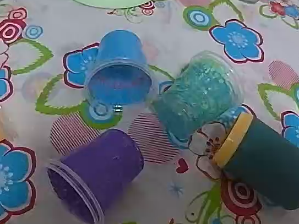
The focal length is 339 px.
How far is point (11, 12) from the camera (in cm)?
46.8
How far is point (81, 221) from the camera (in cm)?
32.4
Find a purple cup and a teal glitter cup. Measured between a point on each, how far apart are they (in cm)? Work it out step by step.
Purple cup: pixel (95, 175), depth ≈ 28.0 cm
Teal glitter cup: pixel (197, 98), depth ≈ 33.9 cm
Difference across the image ≈ 12.3 cm
Depth difference = 33.9 − 28.0 = 5.9 cm
Straight-line distance = √(difference across the image² + depth difference²) = √(12.3² + 5.9²) = 13.6 cm
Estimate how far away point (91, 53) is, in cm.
43.3
